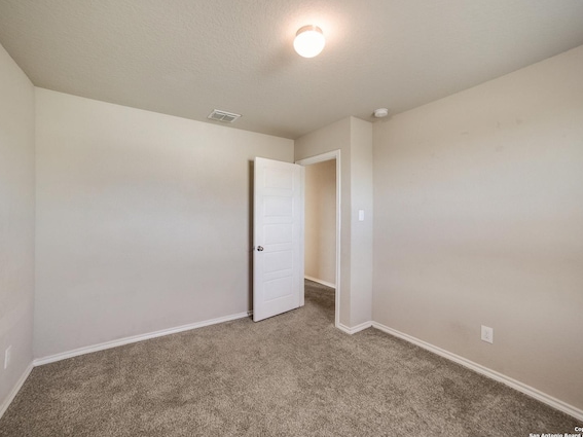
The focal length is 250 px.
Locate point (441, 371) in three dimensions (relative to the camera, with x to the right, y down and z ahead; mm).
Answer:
(1298, 1327, 2199)

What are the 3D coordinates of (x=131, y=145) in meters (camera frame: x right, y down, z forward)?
(-1.70, -0.77, 2.65)

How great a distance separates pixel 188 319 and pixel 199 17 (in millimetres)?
2896

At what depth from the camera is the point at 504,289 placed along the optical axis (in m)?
2.08

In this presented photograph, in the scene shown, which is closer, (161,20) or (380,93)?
(161,20)

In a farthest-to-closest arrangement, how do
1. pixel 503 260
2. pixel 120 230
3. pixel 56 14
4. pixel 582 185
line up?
pixel 120 230 > pixel 503 260 > pixel 582 185 > pixel 56 14

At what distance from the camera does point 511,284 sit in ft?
6.70

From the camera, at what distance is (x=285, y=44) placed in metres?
1.71

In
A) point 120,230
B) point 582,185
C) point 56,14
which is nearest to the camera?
point 56,14

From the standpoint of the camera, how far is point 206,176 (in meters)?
3.08

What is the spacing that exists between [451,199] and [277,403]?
7.54 feet

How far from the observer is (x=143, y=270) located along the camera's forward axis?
2.72 metres

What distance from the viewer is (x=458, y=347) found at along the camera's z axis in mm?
2351

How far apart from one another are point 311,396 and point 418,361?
1.14 m

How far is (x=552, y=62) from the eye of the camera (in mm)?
1845

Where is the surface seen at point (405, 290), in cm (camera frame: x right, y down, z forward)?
(126, 79, 279)

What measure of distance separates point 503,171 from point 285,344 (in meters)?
2.54

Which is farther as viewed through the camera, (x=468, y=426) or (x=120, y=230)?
(x=120, y=230)

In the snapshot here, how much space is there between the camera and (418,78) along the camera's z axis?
2123 millimetres

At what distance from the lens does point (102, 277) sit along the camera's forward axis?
251 centimetres

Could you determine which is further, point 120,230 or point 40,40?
point 120,230

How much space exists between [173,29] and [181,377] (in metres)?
2.56

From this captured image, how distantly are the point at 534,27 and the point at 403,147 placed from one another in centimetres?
134
